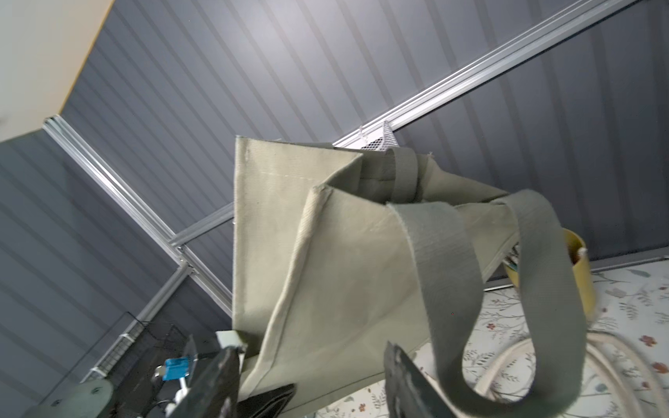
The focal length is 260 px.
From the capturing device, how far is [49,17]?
44.0cm

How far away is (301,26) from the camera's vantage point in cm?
46.8

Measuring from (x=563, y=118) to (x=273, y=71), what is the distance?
1.708 feet

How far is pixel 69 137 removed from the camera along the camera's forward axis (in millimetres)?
709

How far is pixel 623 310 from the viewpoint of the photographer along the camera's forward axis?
19.78 inches

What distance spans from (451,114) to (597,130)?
22.6 cm

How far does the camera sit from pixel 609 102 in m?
0.450

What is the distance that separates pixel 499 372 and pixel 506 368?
24 mm

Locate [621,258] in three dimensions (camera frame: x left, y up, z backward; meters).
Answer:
(-0.563, -0.092, -0.566)

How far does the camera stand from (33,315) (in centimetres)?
57.1

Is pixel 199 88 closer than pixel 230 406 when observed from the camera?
No

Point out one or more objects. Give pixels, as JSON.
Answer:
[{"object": "grey strap", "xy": [441, 272]}]

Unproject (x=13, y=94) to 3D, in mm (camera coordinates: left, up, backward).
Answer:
(705, 234, -522)

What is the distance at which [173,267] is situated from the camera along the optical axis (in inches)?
34.93

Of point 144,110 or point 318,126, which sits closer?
point 318,126

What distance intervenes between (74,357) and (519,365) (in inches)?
39.33

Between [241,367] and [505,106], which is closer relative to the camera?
[241,367]

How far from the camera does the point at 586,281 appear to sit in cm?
46.0
